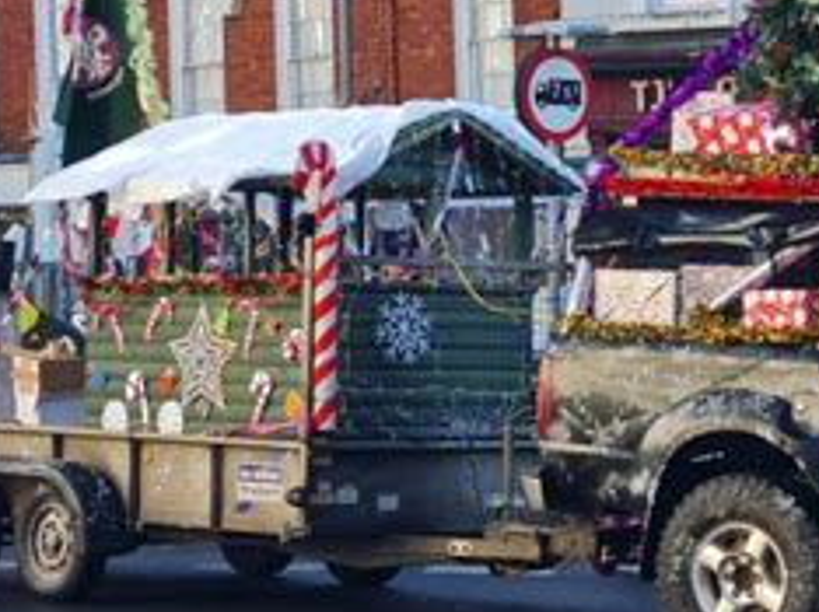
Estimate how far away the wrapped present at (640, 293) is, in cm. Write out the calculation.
Edge pixels: (592, 295), (678, 297)
True size ≈ 36.0 cm
Size in pixels = √((678 - 592)² + (297 - 295)²) = 86 px
Focal length ≈ 3000 px
Depth = focal length · true size / size in pixels = 3000 · 36.0 / 86 = 1255.8 cm
